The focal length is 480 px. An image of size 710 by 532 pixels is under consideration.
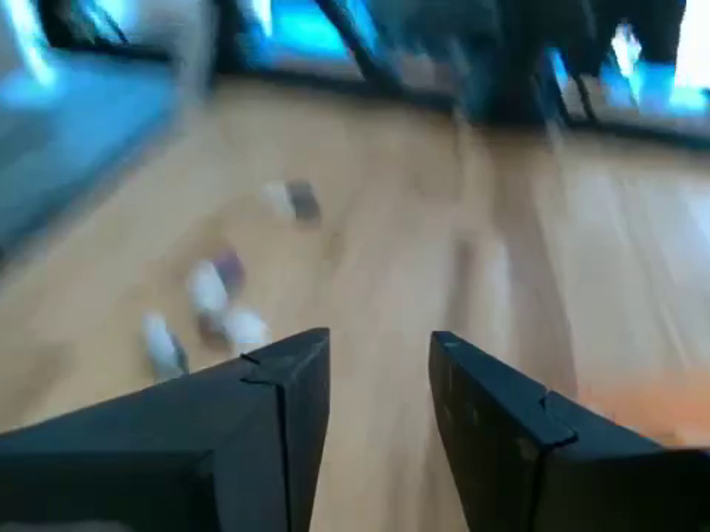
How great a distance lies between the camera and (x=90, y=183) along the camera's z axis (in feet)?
1.41

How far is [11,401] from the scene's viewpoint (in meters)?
0.26

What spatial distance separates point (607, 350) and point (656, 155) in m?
0.34

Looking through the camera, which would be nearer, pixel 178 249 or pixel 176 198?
pixel 178 249

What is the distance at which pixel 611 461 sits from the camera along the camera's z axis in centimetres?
4.7

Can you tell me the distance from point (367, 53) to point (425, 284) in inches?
12.73

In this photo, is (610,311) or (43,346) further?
(610,311)

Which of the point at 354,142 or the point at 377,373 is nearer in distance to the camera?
the point at 377,373

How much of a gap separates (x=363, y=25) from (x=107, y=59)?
0.35m

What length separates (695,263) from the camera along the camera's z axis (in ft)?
1.34

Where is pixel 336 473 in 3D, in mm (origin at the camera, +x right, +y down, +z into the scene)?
(-10, 108, 249)

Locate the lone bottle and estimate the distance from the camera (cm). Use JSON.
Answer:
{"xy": [303, 203], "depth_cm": 42.7}

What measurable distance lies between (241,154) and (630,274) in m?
0.37

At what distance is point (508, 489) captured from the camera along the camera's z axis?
0.07m

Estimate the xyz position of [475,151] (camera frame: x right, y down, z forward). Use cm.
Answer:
(13.2, -12.6, 53.0)

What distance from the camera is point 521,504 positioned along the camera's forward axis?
6.4 centimetres

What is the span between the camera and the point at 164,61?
631 millimetres

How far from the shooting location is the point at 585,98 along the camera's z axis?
596 millimetres
